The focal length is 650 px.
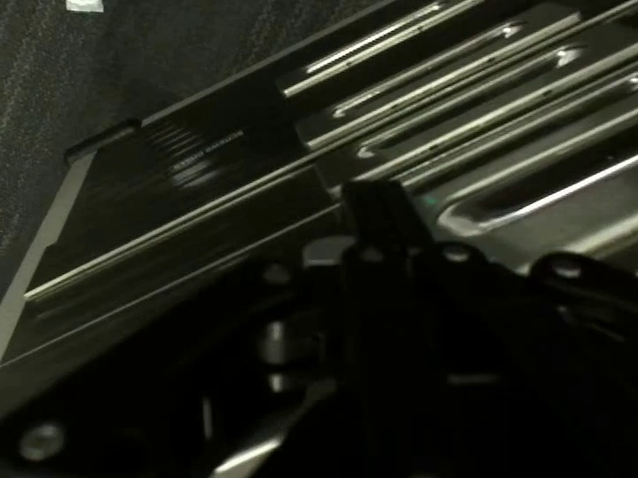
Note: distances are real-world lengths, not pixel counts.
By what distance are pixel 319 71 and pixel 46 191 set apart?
0.519 metres

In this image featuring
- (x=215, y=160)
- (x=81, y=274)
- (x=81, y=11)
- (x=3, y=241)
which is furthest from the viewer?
(x=3, y=241)

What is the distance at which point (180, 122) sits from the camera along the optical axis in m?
0.665

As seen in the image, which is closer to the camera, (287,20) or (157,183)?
(157,183)

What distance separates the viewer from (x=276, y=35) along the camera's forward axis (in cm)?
86.8

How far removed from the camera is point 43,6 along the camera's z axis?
0.806 meters

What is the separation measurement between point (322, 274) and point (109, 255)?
0.342 metres

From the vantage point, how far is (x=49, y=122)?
0.872m

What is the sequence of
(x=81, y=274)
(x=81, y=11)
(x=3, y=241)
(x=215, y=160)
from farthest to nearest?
(x=3, y=241), (x=81, y=11), (x=215, y=160), (x=81, y=274)

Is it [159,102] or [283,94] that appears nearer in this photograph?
[283,94]

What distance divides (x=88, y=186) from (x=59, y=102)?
1.005ft

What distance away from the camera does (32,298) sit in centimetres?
43.8

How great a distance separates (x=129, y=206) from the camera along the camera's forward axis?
51.2 cm

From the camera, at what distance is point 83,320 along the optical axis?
37.2cm

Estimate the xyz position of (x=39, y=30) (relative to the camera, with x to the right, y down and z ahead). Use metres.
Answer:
(-0.366, -0.273, 0.818)

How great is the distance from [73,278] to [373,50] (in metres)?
0.319

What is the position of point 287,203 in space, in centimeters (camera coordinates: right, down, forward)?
(-1.9, -2.1, 38.4)

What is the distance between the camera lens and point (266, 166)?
451mm

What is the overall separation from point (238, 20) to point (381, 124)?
50.6 centimetres

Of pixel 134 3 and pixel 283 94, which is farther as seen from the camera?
pixel 134 3

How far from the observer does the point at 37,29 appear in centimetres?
81.8

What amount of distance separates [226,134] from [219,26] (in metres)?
0.353

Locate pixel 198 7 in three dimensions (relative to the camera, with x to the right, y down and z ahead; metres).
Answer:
(-0.160, -0.306, 0.834)
